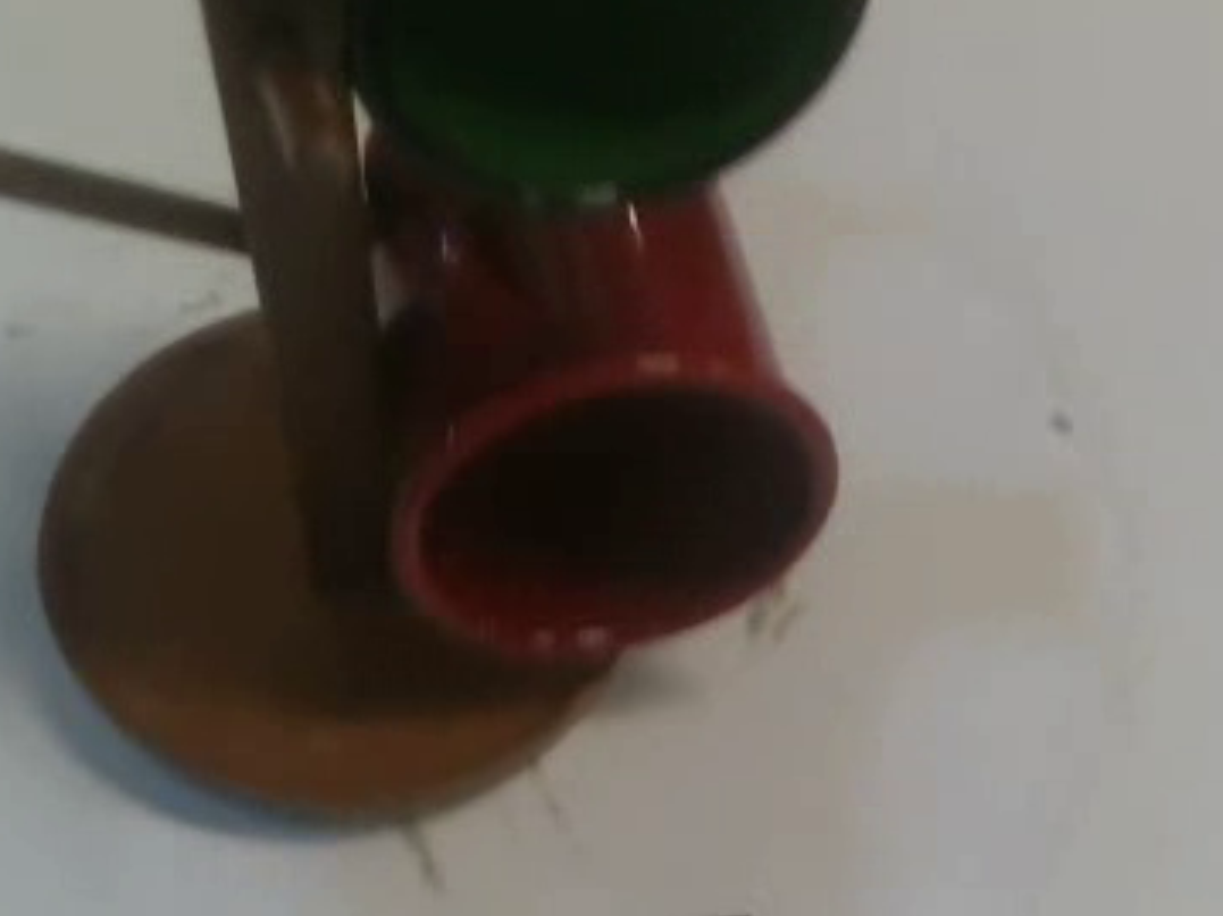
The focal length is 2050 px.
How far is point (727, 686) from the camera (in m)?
0.534
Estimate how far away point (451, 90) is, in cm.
35.6
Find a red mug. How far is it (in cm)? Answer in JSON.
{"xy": [618, 471], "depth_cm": 51.3}
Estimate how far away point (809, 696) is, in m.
0.535
